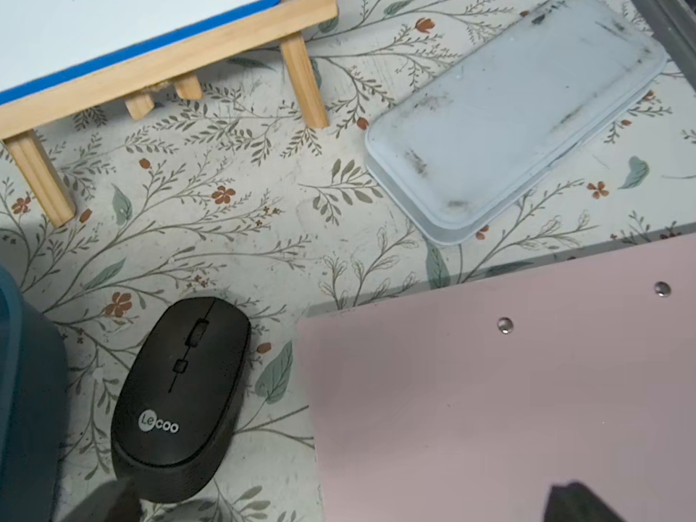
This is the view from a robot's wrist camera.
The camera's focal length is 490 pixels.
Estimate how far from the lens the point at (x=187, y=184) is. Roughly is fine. 33 cm.
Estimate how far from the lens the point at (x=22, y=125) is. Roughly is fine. 26 cm.
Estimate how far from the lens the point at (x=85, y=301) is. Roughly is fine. 30 cm.
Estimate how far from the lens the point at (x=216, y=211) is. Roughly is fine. 32 cm.
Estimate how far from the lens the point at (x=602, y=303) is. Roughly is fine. 27 cm.
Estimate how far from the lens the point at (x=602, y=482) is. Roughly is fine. 24 cm.
